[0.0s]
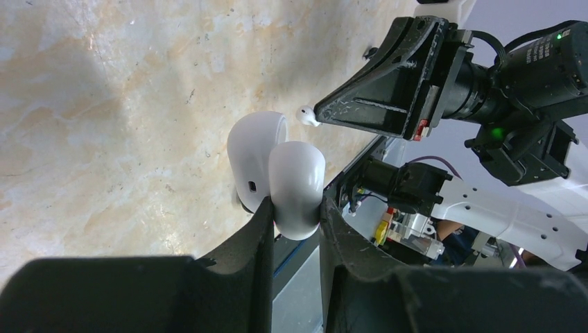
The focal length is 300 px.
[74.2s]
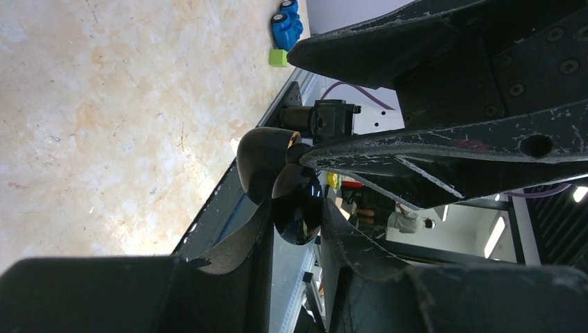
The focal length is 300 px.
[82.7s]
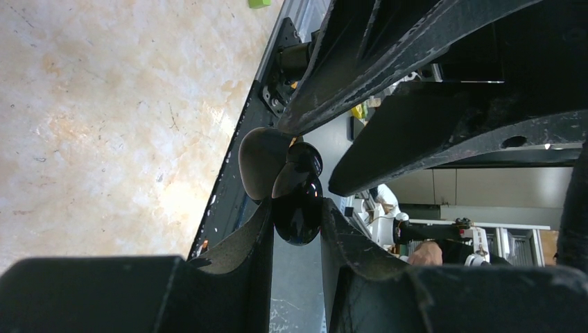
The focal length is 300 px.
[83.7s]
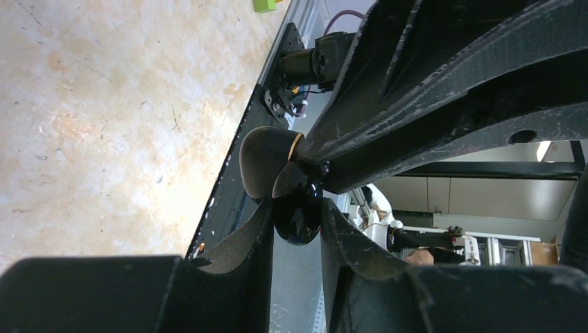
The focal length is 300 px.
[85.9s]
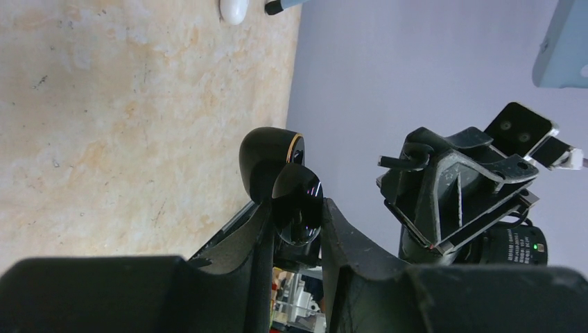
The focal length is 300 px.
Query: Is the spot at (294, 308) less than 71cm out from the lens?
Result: no
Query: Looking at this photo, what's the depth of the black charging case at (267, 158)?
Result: approx. 14.0cm
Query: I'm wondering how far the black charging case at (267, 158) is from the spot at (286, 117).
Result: approx. 61.7cm
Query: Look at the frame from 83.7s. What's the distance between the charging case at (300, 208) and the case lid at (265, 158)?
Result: approx. 2.9cm
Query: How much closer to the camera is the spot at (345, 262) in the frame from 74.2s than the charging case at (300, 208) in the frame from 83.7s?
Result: 5.3cm
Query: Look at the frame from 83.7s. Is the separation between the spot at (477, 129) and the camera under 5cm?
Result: no
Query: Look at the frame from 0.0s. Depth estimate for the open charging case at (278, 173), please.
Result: approx. 11.7cm
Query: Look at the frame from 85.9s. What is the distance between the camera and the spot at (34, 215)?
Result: approx. 18.6cm
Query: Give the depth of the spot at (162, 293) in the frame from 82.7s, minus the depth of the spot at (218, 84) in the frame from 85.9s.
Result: -34.9cm
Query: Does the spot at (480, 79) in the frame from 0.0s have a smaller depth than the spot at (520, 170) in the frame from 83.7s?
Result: yes
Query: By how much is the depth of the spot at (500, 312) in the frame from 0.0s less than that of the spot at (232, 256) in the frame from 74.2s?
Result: 4.8cm
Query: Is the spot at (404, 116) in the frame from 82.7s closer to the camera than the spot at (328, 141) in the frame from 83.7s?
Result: no
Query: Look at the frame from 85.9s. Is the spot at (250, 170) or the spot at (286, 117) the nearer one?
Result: the spot at (250, 170)
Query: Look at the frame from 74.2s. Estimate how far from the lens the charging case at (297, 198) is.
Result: approx. 12.7cm
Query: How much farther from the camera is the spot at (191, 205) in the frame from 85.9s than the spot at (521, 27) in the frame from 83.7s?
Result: 28.9cm
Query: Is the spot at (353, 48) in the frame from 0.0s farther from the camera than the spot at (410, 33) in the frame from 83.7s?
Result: yes
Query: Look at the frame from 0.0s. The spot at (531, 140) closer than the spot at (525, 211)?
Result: yes
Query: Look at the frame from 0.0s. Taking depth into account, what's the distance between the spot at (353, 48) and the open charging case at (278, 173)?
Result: approx. 31.4cm
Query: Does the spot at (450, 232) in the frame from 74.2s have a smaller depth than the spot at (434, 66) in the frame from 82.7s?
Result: no
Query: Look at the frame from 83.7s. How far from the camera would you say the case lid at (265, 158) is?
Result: approx. 14.0cm
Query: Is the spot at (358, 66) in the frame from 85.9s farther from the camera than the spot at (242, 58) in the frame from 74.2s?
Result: yes
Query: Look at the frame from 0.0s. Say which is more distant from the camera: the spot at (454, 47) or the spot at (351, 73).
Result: the spot at (351, 73)
